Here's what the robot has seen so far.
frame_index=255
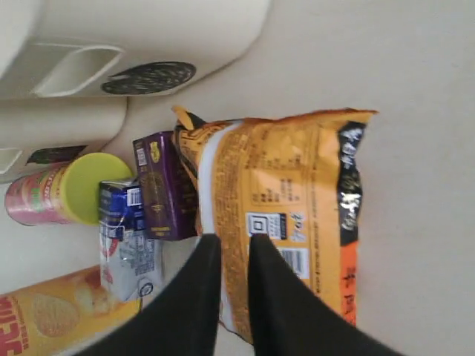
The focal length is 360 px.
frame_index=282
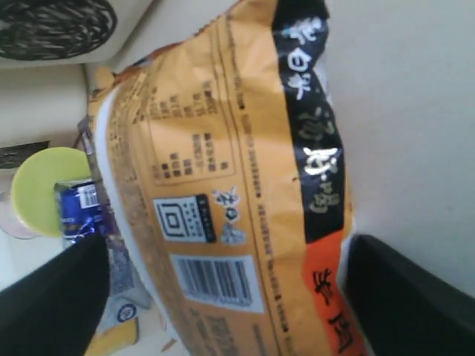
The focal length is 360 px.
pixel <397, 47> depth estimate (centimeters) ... 9.0
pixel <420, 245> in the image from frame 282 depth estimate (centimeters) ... 9.5
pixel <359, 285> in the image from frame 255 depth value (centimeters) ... 20.8
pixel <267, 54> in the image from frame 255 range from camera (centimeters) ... 24.4
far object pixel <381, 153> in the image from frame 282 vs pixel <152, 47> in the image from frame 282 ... pixel <152, 47> in the image from frame 282
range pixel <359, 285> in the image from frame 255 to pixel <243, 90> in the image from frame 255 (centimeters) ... 14.7
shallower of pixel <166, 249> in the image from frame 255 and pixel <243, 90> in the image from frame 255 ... pixel <243, 90> in the image from frame 255
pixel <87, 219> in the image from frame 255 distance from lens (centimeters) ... 34.5
